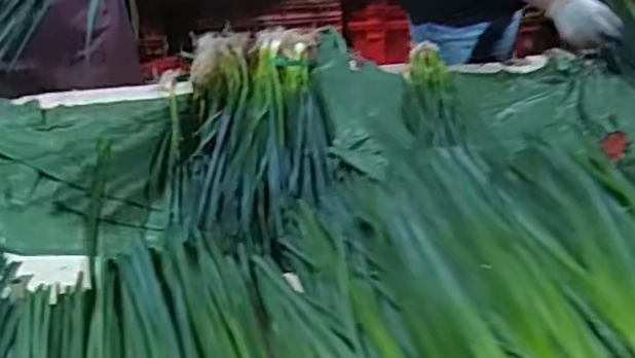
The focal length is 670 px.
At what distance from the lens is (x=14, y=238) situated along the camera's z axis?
90.1 centimetres

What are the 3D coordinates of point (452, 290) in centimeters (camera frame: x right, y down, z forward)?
(11.8, 9.7, 58.2)

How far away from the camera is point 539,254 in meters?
0.608

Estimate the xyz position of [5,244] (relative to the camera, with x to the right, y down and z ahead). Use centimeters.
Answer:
(-41.6, 8.7, 89.0)

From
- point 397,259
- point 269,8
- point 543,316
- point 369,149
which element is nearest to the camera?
point 543,316

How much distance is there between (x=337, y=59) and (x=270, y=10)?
148.2cm

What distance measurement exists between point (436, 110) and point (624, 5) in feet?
1.822

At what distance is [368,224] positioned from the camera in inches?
28.47

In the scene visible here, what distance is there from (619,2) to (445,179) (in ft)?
2.958

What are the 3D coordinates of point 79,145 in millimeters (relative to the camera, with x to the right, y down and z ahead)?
(-402, -56, 1127)

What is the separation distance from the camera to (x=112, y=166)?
1.071 m

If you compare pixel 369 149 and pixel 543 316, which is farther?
pixel 369 149

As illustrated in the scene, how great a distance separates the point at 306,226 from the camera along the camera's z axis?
2.584 ft

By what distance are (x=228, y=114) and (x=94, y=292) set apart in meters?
0.425

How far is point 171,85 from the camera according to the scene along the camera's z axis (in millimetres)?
1310

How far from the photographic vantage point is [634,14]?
54.44 inches

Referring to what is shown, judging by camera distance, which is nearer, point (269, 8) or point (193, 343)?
point (193, 343)

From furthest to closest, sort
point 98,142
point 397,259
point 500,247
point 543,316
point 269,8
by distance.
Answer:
point 269,8 → point 98,142 → point 397,259 → point 500,247 → point 543,316

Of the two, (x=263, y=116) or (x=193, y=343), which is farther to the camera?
(x=263, y=116)

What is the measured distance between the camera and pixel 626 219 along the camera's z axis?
64.8 cm

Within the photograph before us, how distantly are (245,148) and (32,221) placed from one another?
31.6cm

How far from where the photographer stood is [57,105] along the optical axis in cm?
124.8

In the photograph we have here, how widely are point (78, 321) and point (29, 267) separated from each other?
0.147 m
